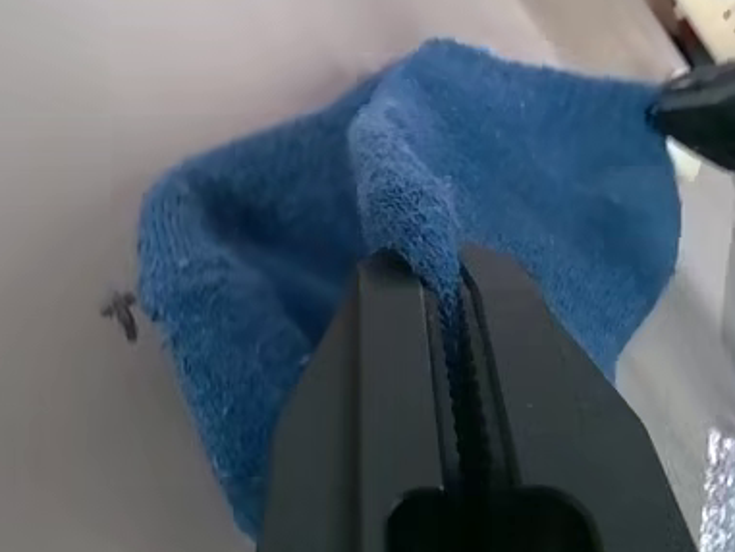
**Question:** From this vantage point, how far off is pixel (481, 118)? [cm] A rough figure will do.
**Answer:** 18 cm

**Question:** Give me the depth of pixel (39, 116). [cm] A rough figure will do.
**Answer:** 13 cm

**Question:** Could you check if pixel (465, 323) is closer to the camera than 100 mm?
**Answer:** yes

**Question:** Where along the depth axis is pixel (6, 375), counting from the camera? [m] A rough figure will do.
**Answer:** 0.11 m

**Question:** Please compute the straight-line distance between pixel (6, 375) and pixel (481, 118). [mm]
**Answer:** 120 mm

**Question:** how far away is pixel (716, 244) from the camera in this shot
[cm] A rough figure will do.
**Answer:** 41 cm

